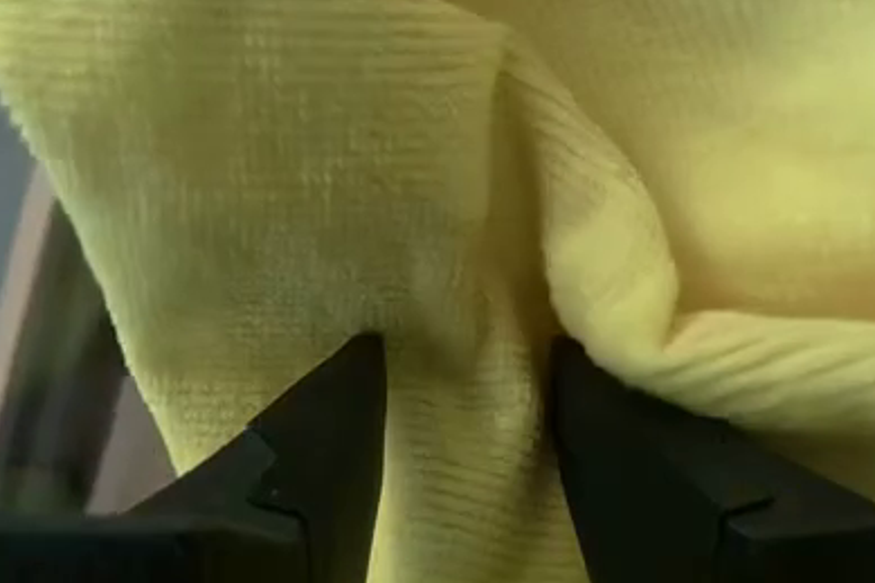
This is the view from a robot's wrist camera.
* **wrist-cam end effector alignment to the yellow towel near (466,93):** left by 0.1 in; up by 1.7 in
